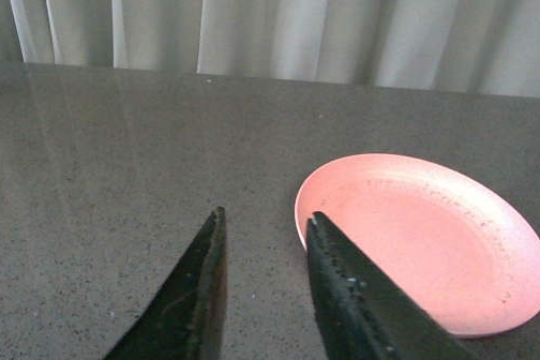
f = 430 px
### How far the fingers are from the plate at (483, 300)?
14 inches

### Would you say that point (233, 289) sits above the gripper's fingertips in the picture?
no

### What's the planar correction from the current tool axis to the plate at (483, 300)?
right by 8 inches, then down by 9 inches

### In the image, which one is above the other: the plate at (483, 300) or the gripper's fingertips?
the gripper's fingertips

